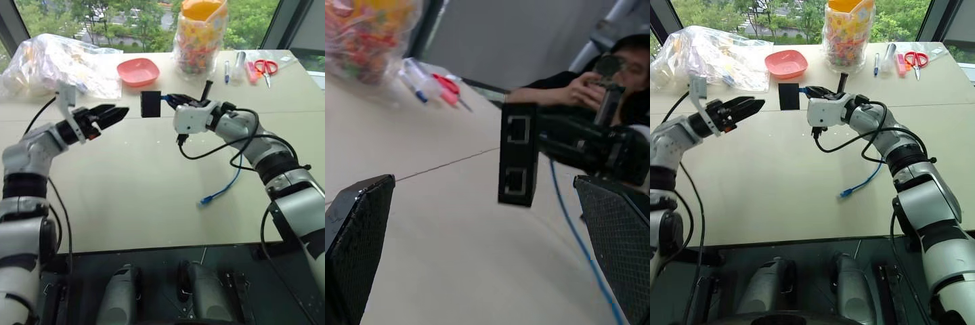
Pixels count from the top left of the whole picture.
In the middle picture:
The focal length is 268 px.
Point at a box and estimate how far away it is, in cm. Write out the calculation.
Pixel: (518, 154)
Edges: (516, 204), (521, 103)
Size in the image = sqrt((521 - 516)^2 + (204 - 103)^2) = 101 px
Real size ≈ 6.0 cm
Distance from the camera = focal length * real size / size in the image = 268 * 6.0 / 101 = 15.9 cm
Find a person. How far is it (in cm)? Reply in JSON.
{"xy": [639, 59], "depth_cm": 94.3}
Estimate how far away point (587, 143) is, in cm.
22.2
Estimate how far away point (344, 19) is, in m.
0.391
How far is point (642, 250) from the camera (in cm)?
6.5
